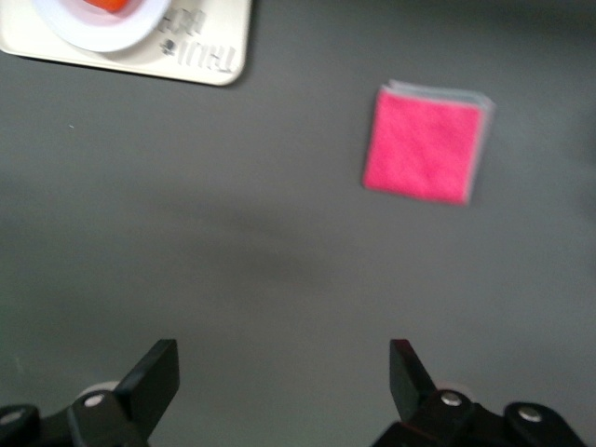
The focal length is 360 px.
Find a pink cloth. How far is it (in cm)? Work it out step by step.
Position in the image: (426, 135)
Endpoints: (417, 198), (437, 89)
Apparent size = sqrt((437 - 417)^2 + (198 - 89)^2) = 111 px
Actual size ≈ 12.5 cm
Distance from the camera = focal length * actual size / apparent size = 360 * 12.5 / 111 = 40.5 cm
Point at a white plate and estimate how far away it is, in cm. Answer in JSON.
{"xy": [88, 27], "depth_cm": 48.1}
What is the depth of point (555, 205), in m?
0.409
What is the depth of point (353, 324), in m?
0.493
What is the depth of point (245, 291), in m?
0.518
